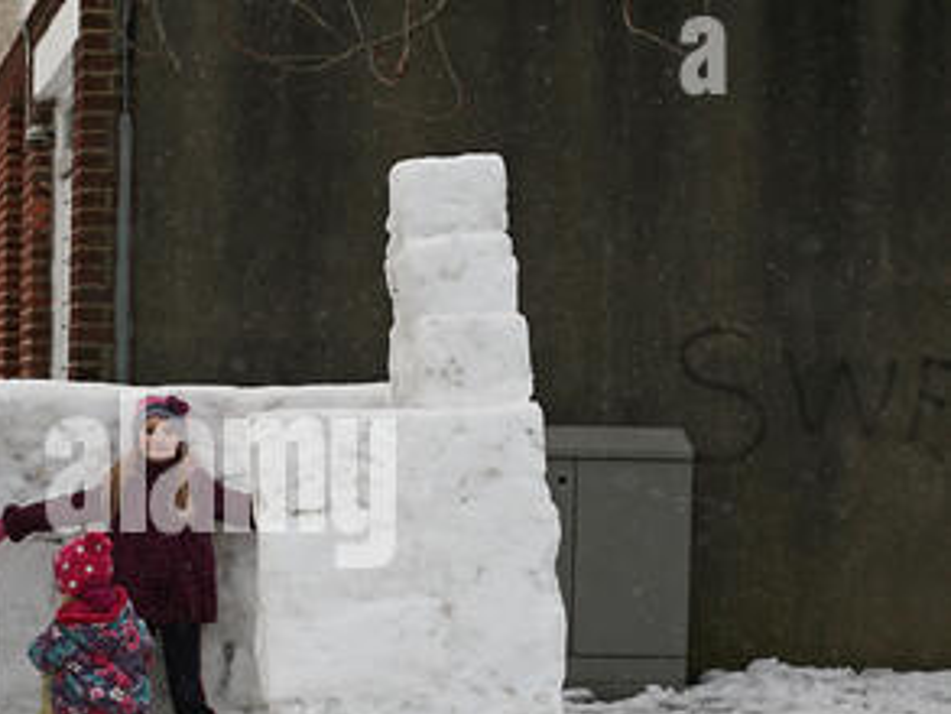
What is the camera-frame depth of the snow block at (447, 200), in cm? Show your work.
Edges: (388, 199), (507, 191)
Real size across the line of sight ≈ 37.5 cm
Size in the image = √((507 − 388)² + (199 − 191)²) = 119 px
Focal length ≈ 1970 px
Depth = focal length × real size ÷ size in the image = 1970 × 37.5 ÷ 119 = 620.8 cm
